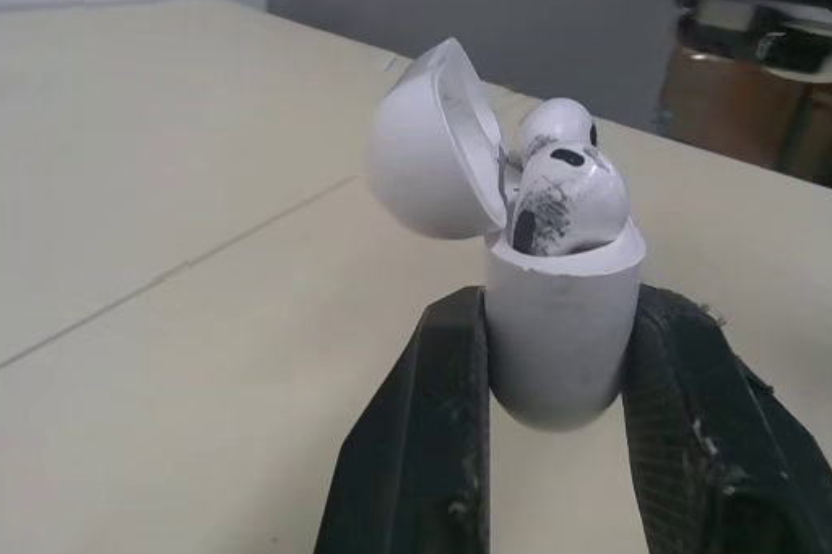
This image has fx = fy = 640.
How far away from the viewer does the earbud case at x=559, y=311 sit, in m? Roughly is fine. 0.07
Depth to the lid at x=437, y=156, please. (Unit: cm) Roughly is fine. 7
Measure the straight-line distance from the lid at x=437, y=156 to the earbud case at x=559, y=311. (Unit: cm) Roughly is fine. 2
